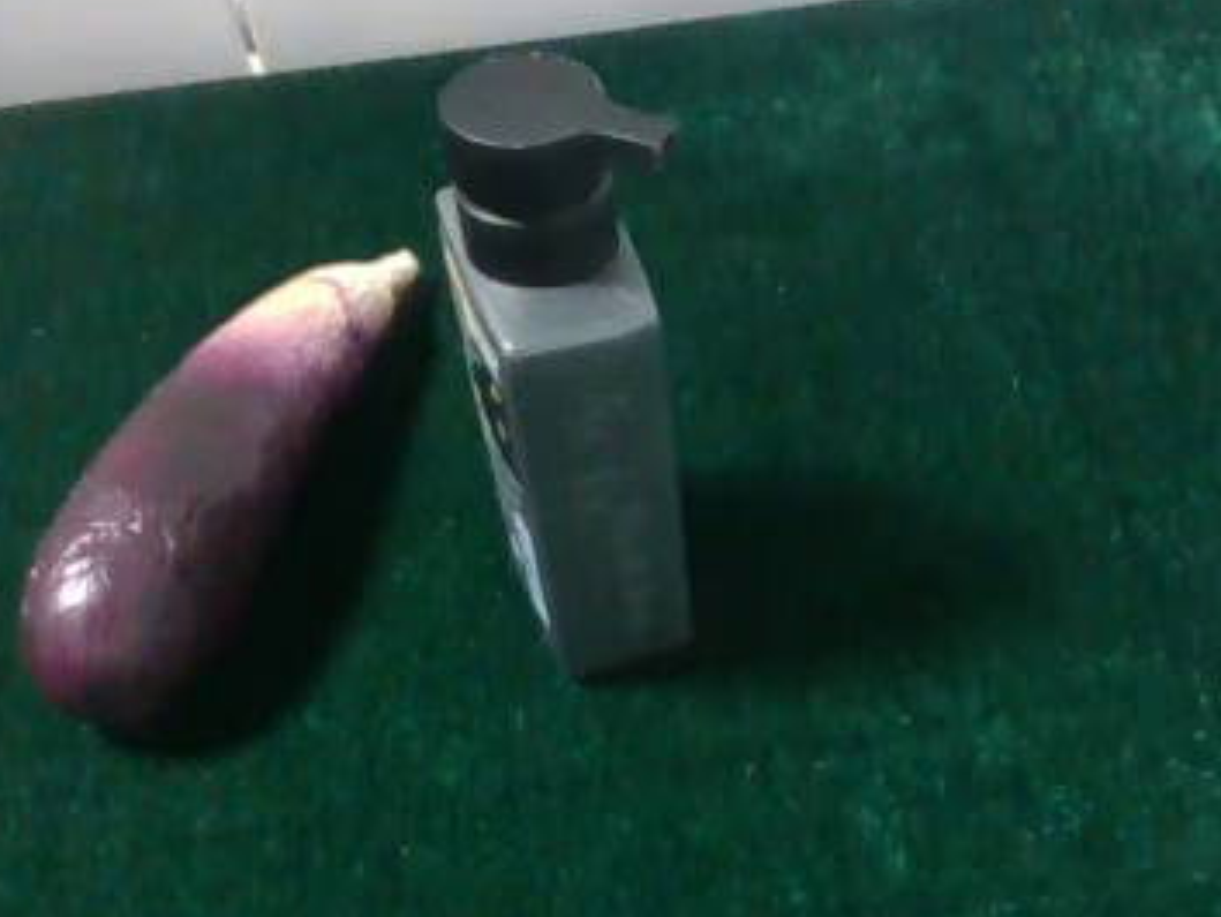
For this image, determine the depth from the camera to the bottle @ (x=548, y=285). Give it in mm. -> 427 mm from the camera.
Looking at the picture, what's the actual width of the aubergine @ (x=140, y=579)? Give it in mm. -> Around 42 mm across.
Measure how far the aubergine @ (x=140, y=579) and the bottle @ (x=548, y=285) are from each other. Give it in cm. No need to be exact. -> About 12 cm apart.
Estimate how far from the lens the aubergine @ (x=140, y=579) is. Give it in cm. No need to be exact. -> It's 47 cm away.
